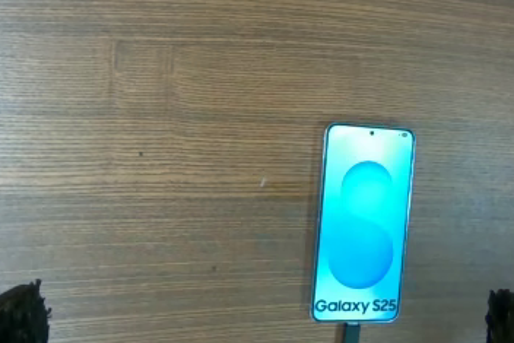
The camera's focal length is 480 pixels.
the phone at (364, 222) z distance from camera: 34.9 cm
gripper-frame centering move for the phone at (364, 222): Right: 6.5 cm; down: 13.1 cm
